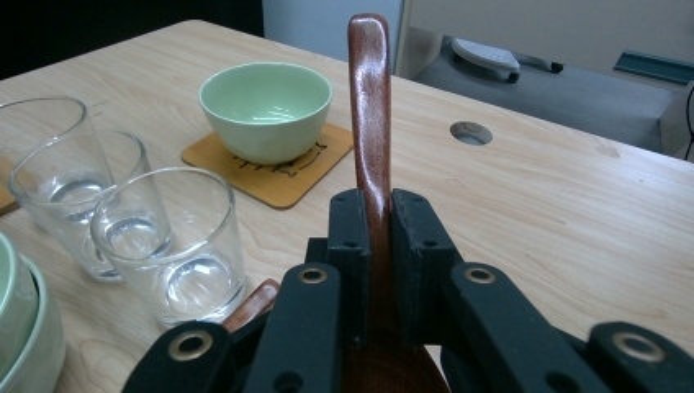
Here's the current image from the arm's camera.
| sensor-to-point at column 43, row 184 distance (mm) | 233 |
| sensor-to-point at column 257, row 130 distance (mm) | 291 |
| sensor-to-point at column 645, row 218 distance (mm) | 328 |
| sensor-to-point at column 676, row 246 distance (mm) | 306 |
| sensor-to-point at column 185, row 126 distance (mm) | 399 |
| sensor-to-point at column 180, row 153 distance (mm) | 360 |
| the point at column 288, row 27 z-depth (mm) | 1788 |
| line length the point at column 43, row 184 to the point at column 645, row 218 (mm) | 489 |
